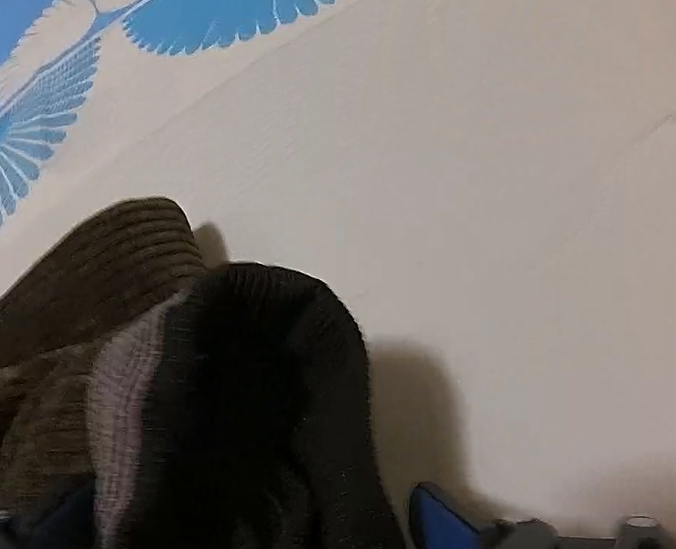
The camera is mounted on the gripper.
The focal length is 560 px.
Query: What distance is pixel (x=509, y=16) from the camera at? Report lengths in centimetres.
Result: 27.4cm
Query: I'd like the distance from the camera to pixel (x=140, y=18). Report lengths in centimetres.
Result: 39.9cm
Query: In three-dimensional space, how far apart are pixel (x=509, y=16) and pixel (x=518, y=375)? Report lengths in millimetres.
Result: 194mm
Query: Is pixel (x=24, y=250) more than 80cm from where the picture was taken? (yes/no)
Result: no
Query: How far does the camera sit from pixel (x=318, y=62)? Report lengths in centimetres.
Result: 30.1cm
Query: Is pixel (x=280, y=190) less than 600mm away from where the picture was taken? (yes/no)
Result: yes
